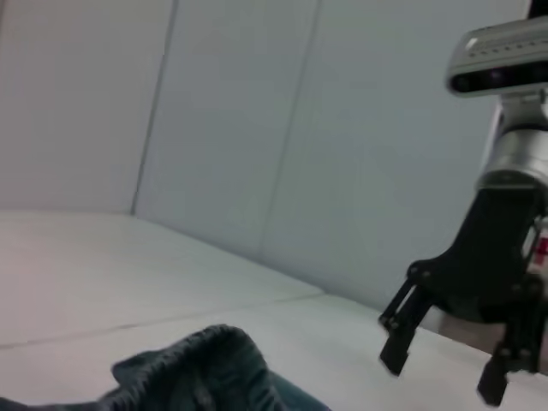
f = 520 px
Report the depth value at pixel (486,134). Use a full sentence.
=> The z-distance from the camera to pixel (486,134) is 854 millimeters.
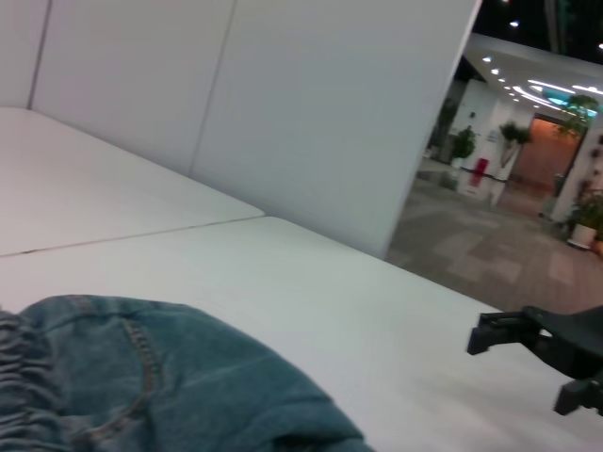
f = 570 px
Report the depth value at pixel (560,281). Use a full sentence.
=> The z-distance from the camera to pixel (560,281) is 4123 millimeters.
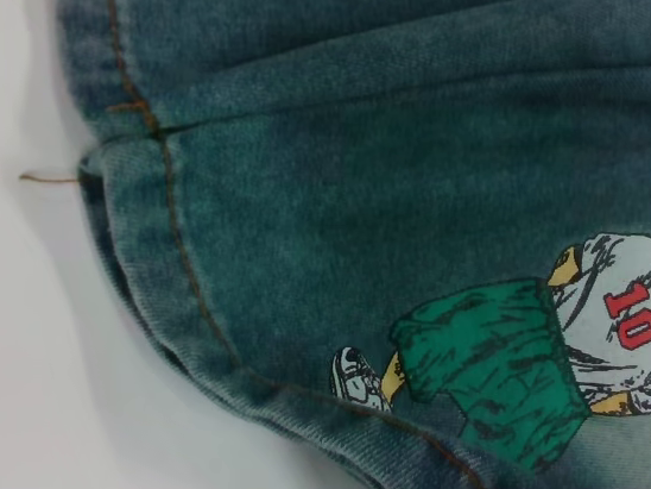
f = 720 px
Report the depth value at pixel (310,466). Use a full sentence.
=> The z-distance from the camera to pixel (310,466) is 195 millimeters.
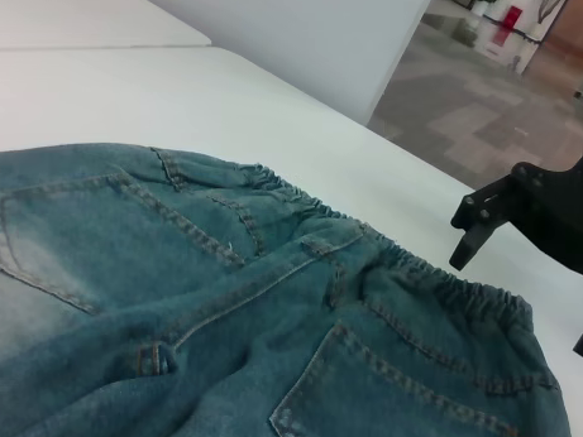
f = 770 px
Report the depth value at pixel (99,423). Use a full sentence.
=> The z-distance from the camera to pixel (99,423) is 281 millimeters.
